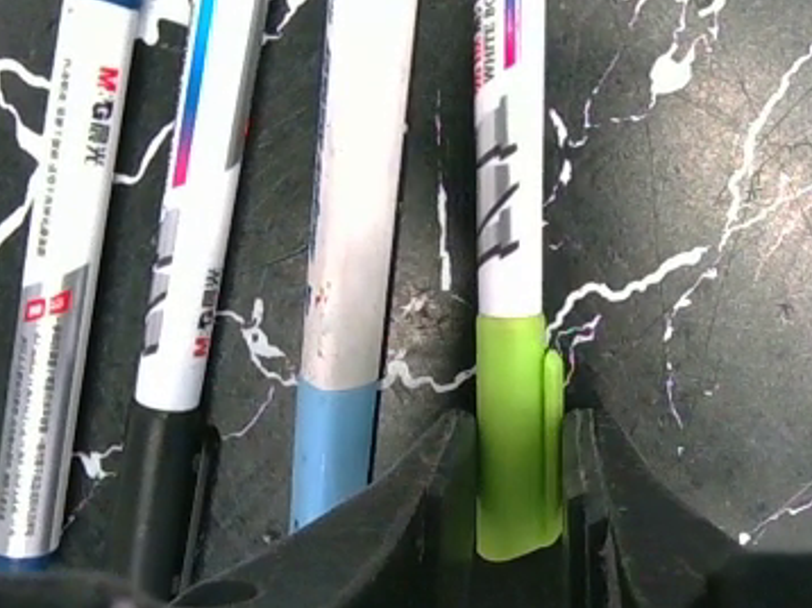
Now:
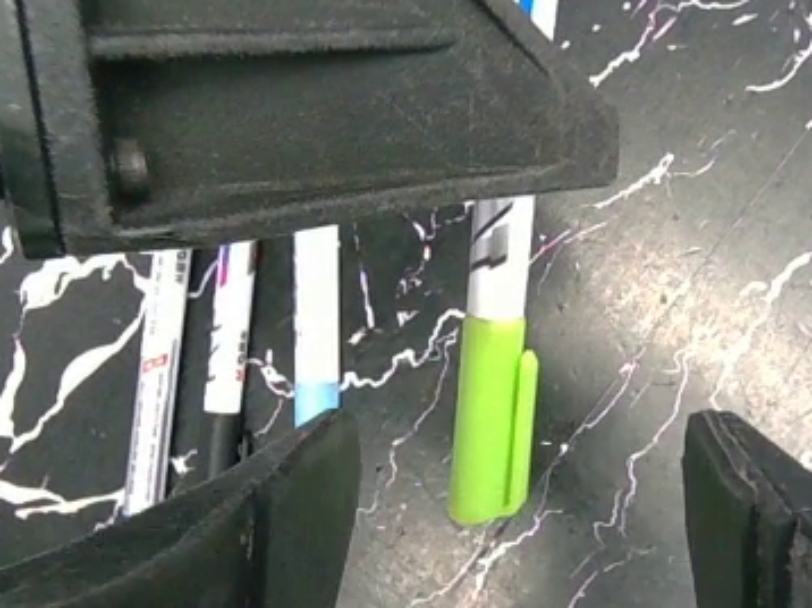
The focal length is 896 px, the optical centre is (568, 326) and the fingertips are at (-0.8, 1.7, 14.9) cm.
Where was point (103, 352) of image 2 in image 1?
out of view
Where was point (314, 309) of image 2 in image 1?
[348, 253]
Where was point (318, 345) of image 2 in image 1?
[350, 321]
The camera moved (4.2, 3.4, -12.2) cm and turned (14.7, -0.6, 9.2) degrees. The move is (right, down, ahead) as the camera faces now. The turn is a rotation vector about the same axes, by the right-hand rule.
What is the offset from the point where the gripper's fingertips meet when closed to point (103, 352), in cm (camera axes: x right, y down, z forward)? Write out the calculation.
Match in image 1: out of view, so can't triangulate
Depth by eye ~ 26.7 cm
Right of the camera = (x - centre x) * depth / focal length = (103 - 568) * 26.7 / 896 = -13.9 cm
Down from the camera = (y - centre y) * depth / focal length = (352 - 326) * 26.7 / 896 = 0.8 cm
From the fingertips = (right, down, depth) - fingertips = (-13.9, 0.8, 26.7) - (-0.8, 1.7, 14.9) = (-13.1, -0.9, 11.8) cm
Would closing now pinch that exact spot? no
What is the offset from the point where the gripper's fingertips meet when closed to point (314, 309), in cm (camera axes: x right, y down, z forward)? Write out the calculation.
Match in image 1: (348, 253)
Lens distortion: small
With the camera's turn undone = (348, 253) rotated by (-14.7, 0.6, -9.2) degrees = (364, 520)
Shift in y = 520 - 309 = 211 px
Pixels from centre = 520 - 326 = 194 px
Depth = (focal length * move down - pixels from centre * move ahead) / shift = (896 * 3.4 - 194 * (-12.2)) / 211 = (3046.4 - (-2366.8)) / 211 = 5413.2 / 211 = 25.7 cm
Right of the camera = (x - centre x) * depth / focal length = (314 - 568) * 25.7 / 896 = -7.3 cm
Down from the camera = (y - centre y) * depth / focal length = (309 - 326) * 25.7 / 896 = -0.5 cm
From the fingertips = (right, down, depth) - fingertips = (-7.3, -0.5, 25.7) - (-0.8, 1.7, 14.9) = (-6.5, -2.2, 10.8) cm
Would closing now pinch that exact spot? no
